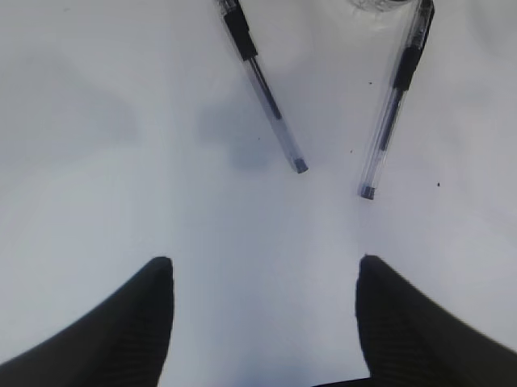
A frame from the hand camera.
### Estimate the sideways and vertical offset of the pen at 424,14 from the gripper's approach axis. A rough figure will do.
Move 12 cm right and 8 cm up.

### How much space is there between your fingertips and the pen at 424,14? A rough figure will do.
Close to 26 cm.

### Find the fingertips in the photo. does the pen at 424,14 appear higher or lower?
The pen at 424,14 is higher in the photo.

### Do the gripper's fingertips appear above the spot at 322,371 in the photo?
Yes.

